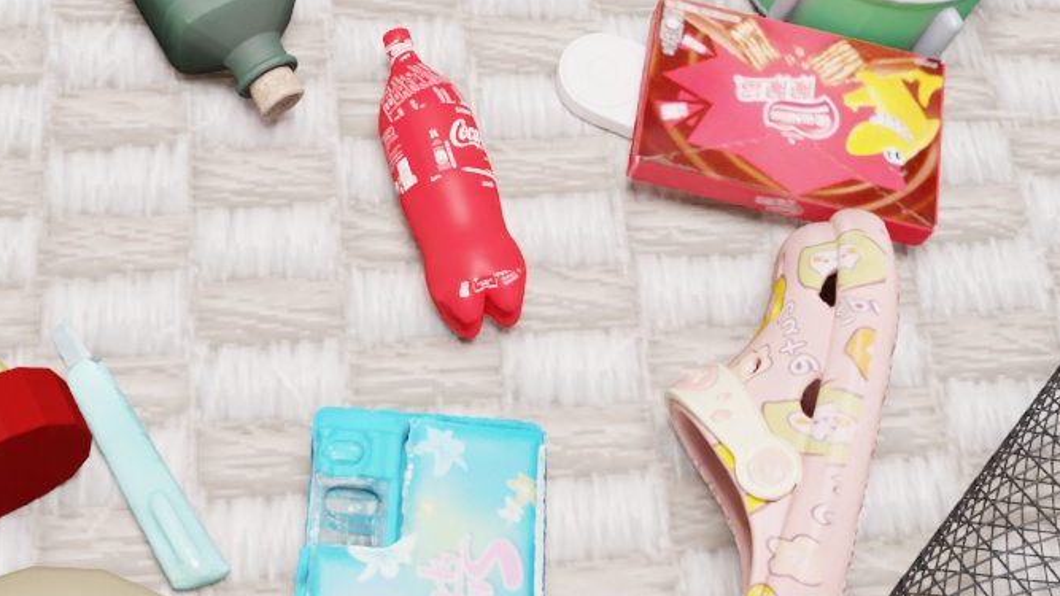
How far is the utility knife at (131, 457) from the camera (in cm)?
56.8
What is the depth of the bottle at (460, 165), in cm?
61.9
